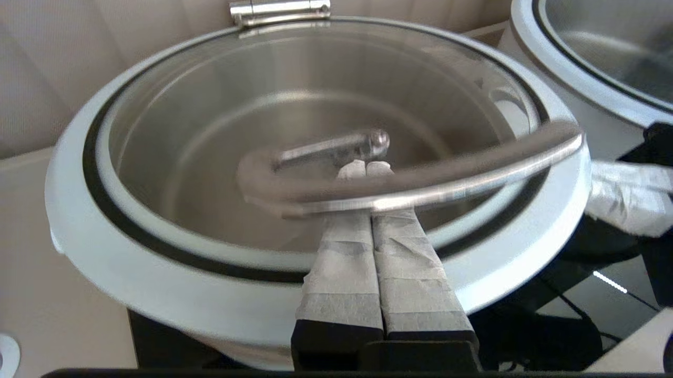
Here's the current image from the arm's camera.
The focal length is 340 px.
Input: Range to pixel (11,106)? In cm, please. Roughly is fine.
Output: Close to 36 cm.
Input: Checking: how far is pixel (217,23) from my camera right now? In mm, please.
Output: Somewhere near 398 mm.
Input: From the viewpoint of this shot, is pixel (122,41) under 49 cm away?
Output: yes
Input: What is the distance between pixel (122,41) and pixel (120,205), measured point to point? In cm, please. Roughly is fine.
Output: Close to 29 cm.
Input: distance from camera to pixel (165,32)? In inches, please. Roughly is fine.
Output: Close to 15 in.
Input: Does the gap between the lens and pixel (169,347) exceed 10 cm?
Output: yes
